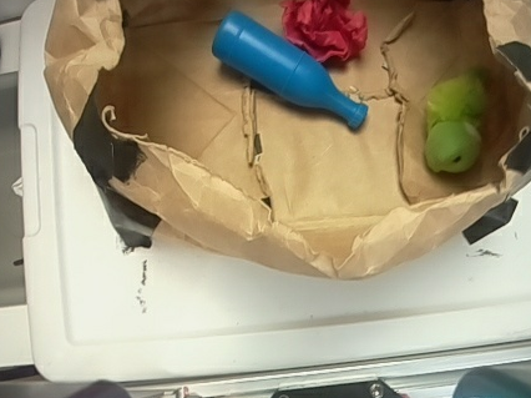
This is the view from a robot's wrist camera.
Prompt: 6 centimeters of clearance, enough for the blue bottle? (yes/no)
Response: Yes.

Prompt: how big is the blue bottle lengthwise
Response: Roughly 11.4 centimeters.

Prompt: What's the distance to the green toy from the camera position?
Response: Roughly 25.5 centimeters.

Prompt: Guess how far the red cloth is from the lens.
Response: Roughly 26.6 centimeters.

